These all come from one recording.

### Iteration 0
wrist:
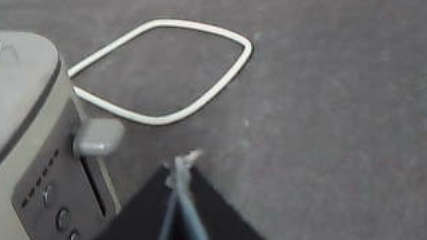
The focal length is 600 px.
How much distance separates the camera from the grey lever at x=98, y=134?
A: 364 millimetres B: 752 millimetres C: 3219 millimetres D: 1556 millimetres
A

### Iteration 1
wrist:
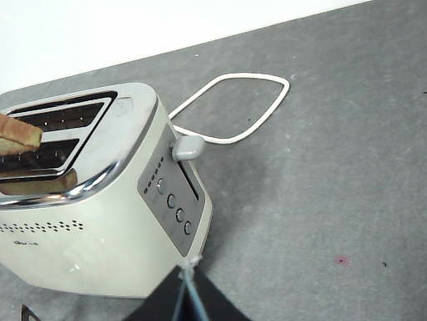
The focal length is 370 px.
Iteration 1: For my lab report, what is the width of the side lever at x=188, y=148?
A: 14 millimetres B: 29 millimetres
B
